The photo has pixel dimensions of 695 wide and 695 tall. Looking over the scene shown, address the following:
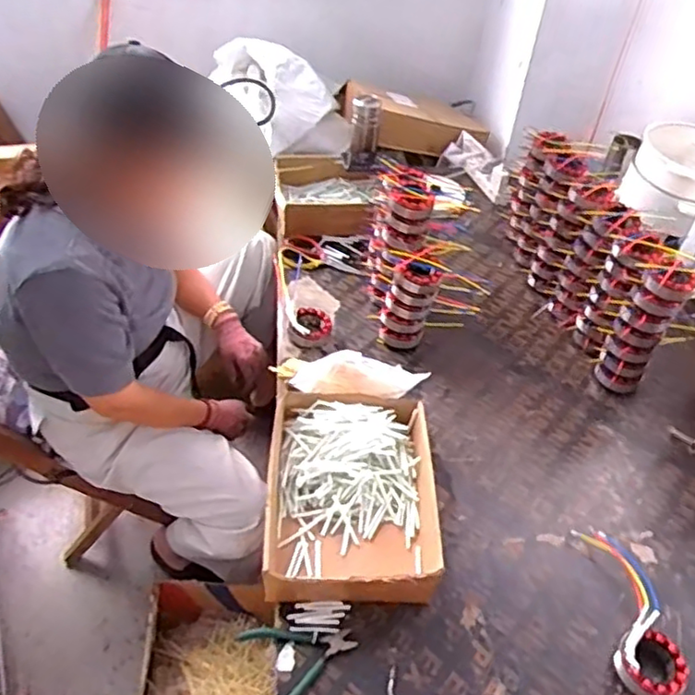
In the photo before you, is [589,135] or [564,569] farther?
[589,135]

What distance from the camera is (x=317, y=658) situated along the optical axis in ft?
2.734

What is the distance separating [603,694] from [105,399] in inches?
34.83

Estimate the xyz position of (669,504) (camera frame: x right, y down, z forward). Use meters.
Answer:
(0.540, 0.263, 1.052)

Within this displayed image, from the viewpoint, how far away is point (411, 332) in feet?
4.122

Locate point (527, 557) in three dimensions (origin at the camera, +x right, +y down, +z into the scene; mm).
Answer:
(273, 318, 961)

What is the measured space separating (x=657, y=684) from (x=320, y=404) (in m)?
0.613

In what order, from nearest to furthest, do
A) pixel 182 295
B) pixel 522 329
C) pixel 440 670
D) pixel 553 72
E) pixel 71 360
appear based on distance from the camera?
pixel 440 670, pixel 71 360, pixel 182 295, pixel 522 329, pixel 553 72

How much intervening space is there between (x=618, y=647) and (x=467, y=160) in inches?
51.58

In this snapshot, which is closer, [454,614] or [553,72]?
[454,614]

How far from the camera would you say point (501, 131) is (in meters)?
1.883

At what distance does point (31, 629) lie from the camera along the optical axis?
4.722 feet

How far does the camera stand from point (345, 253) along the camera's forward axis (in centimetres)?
149.1

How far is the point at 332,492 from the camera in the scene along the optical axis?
0.988m

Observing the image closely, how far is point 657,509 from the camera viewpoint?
1.046m

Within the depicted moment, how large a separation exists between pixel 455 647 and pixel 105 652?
89.8 cm

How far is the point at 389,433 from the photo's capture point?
3.391 feet

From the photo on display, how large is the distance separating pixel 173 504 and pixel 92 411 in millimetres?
236

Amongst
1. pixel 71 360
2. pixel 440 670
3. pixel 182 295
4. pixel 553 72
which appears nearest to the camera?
pixel 440 670

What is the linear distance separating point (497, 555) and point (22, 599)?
1112mm

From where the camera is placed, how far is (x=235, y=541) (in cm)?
117.4

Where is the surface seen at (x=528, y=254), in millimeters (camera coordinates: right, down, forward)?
(419, -216, 1465)

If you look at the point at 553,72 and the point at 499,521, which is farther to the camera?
the point at 553,72
